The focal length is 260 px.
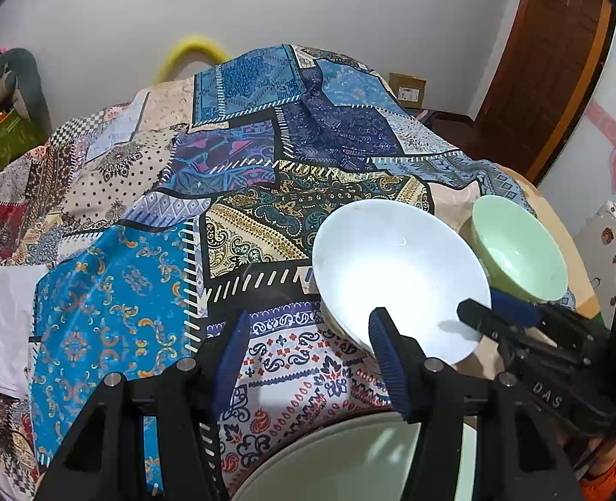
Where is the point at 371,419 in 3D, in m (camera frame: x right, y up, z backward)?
(0.038, -0.102, -0.132)

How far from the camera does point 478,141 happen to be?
1747 mm

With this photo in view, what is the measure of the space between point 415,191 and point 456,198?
0.191ft

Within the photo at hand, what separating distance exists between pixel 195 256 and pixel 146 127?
1.438 feet

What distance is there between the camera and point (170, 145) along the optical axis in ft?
1.305

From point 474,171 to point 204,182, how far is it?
14.56 inches

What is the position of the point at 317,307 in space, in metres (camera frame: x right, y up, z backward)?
(0.007, -0.044, -0.198)

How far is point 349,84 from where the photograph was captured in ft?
1.726

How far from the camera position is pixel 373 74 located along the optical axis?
1.922ft

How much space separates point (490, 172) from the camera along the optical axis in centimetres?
30.0

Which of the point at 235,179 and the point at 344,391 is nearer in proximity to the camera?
the point at 344,391

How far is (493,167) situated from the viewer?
306 mm

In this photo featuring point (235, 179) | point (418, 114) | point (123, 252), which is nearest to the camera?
point (123, 252)

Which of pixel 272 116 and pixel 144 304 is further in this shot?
pixel 272 116

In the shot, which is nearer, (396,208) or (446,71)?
(396,208)

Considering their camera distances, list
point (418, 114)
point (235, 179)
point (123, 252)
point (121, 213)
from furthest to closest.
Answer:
point (418, 114), point (121, 213), point (235, 179), point (123, 252)

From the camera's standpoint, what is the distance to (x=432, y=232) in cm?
21.6

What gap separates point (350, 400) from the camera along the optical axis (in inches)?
6.12

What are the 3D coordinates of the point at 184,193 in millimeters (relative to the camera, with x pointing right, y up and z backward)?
(-144, 66, -279)

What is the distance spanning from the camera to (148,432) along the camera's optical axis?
0.137 m

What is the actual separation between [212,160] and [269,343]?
0.817ft

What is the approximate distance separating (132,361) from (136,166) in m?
0.336

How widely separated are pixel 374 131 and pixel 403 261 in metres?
0.295
